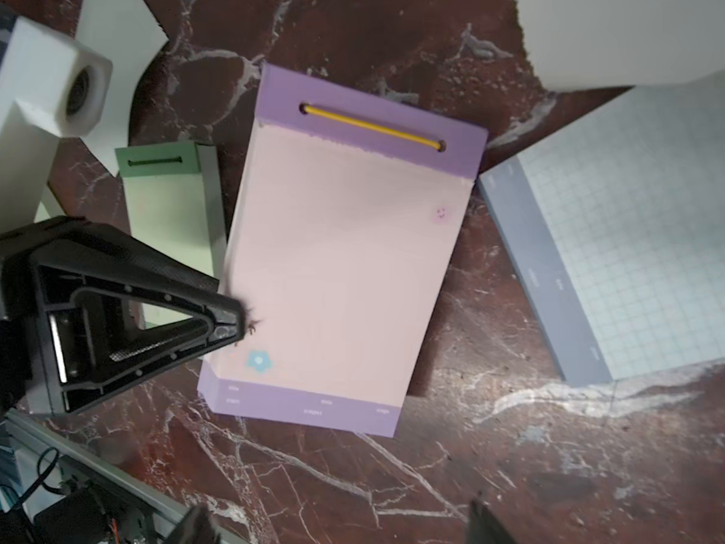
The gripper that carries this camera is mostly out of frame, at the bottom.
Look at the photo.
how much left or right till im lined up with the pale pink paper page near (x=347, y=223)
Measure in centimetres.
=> 0.4 centimeters to the right
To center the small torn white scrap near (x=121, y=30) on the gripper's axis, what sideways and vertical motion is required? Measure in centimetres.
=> 15.5 centimeters to the left, then 11.3 centimeters up
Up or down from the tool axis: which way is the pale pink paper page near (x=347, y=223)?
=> up
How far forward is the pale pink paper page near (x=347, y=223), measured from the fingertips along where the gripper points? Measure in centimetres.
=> 11.0 centimeters
